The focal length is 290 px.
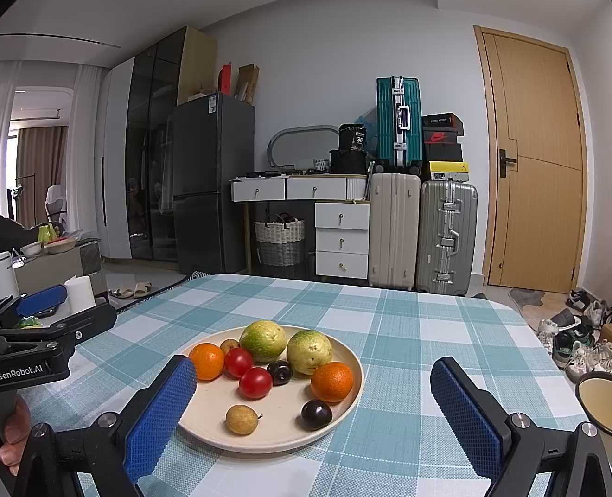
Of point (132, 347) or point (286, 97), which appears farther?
point (286, 97)

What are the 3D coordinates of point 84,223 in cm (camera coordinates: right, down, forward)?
(-260.5, -38.1, 260.4)

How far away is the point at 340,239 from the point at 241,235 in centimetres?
83.3

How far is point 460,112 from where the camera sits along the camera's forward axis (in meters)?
1.727

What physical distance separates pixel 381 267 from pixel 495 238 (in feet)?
3.237

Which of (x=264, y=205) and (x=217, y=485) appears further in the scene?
(x=264, y=205)

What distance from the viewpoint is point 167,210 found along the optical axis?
92.42 inches

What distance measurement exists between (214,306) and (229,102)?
1964 millimetres

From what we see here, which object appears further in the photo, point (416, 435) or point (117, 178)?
point (117, 178)

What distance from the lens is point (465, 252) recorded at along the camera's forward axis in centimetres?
146.6

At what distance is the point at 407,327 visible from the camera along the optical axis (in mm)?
390

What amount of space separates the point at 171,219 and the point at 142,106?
49.53 inches

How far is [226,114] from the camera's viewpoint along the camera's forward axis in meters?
1.924

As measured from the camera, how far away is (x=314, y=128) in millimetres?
2079

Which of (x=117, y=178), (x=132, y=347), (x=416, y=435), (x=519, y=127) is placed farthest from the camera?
(x=117, y=178)

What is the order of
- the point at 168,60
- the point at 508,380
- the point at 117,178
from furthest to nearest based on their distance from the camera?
1. the point at 117,178
2. the point at 168,60
3. the point at 508,380

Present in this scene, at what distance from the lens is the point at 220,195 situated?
1979 millimetres

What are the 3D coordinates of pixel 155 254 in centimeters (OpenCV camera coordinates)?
(-147.5, 2.7, 251.6)

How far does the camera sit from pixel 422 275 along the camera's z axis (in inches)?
62.98

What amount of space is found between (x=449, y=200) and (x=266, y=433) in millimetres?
1567

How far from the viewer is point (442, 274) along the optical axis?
1529 mm

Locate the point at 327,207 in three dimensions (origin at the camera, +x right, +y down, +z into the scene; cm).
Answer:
(13.2, -25.7, 174.9)

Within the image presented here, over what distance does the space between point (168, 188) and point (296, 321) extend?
233.7cm
